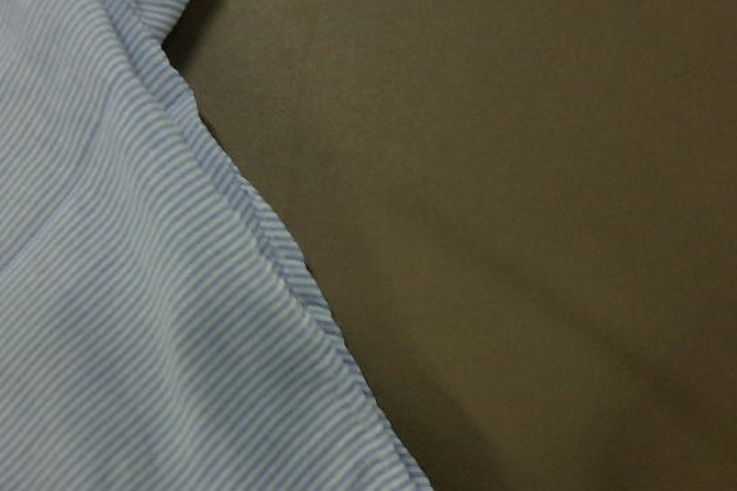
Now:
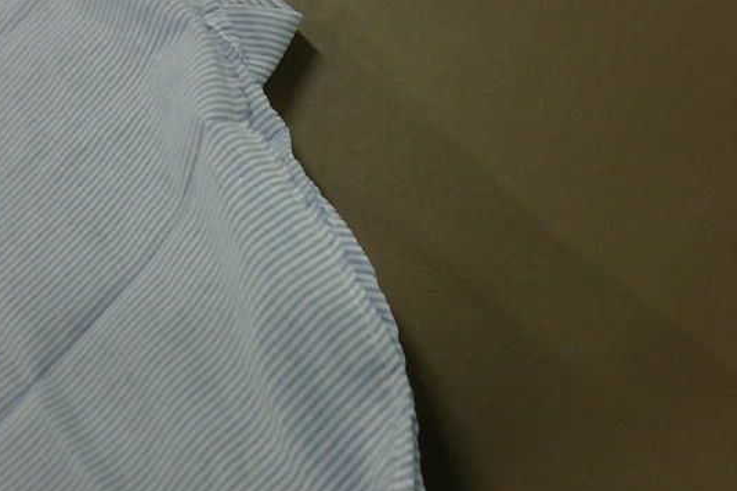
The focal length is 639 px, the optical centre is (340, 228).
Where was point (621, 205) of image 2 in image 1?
[637, 218]
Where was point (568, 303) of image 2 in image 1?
[575, 337]
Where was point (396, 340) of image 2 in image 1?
[361, 385]
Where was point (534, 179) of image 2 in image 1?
[533, 186]
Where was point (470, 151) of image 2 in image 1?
[457, 152]
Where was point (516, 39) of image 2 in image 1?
[511, 22]
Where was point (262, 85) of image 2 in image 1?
moved
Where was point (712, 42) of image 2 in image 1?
out of view
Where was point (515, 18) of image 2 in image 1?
out of view
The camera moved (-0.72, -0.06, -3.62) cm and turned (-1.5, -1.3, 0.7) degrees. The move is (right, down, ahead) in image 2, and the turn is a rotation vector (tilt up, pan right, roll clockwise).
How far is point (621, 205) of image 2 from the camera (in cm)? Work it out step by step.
Match in image 1: (637, 218)
Lens distortion: small
With the camera's turn undone = (637, 218) rotated by (1.5, 1.3, -0.7) degrees = (655, 197)
Disparity in x = 655 − 621 = 34 px
Pixels from centre = 655 − 340 = 315 px
Depth = (focal length × move right − pixels from centre × move ahead) ÷ disparity = (639 × (-0.72) − 315 × (-3.62)) ÷ 34 = (-460.08 − (-1140.3)) ÷ 34 = 680.22 ÷ 34 = 20.0 cm
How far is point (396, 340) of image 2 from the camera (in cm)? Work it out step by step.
Match in image 1: (361, 385)
Lens distortion: small
With the camera's turn undone = (361, 385) rotated by (1.5, 1.3, -0.7) degrees = (377, 367)
Disparity in y = 367 − 340 = 27 px
Pixels from centre = 367 − 228 = 139 px
Depth = (focal length × move down − pixels from centre × move ahead) ÷ disparity = (639 × (-0.06) − 139 × (-3.62)) ÷ 27 = (-38.34 − (-503.18)) ÷ 27 = 464.84 ÷ 27 = 17.2 cm
